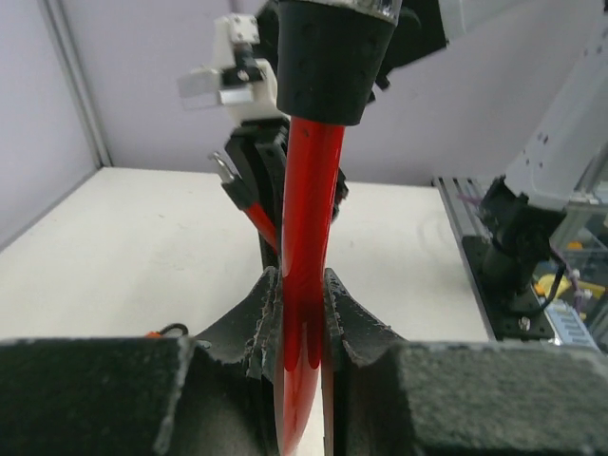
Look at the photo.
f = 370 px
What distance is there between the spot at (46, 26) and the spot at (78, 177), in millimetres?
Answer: 275 millimetres.
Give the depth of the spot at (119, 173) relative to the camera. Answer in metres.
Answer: 0.771 metres.
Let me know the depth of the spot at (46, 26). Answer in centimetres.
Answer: 65.5 centimetres.
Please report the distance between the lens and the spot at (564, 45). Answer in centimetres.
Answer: 61.0 centimetres.
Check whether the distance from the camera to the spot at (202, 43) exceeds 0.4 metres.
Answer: Yep.
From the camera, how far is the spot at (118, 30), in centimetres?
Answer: 67.1 centimetres.
